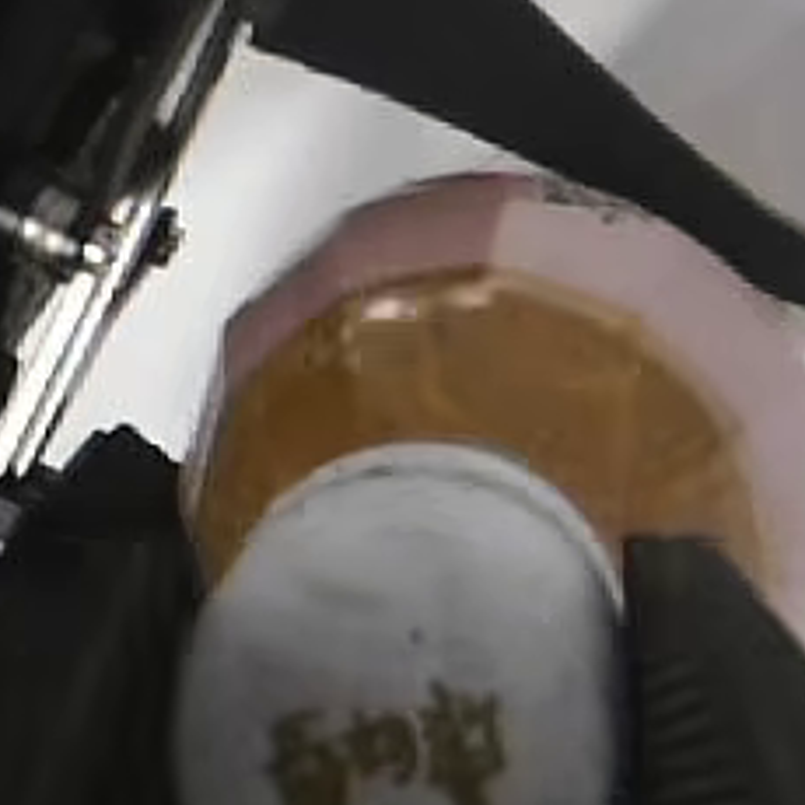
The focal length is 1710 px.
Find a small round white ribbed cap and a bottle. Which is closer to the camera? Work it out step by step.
Small round white ribbed cap: pixel (397, 708), depth ≈ 10.3 cm
Bottle: pixel (505, 376), depth ≈ 13.6 cm
Depths: 10.3 < 13.6
Answer: small round white ribbed cap
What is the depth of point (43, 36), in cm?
15.3
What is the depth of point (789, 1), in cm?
30.4
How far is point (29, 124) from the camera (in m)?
0.152
